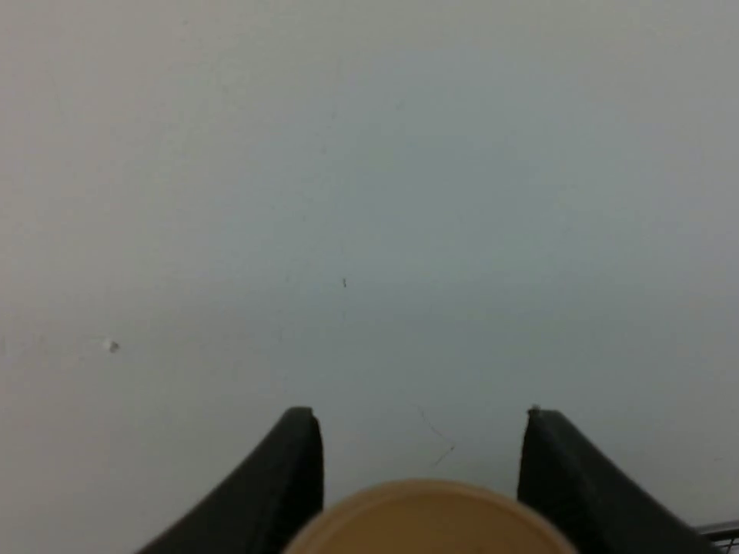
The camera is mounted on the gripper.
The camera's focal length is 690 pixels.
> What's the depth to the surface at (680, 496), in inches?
Approximately 11 inches.
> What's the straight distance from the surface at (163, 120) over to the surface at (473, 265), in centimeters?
Approximately 9 centimeters.
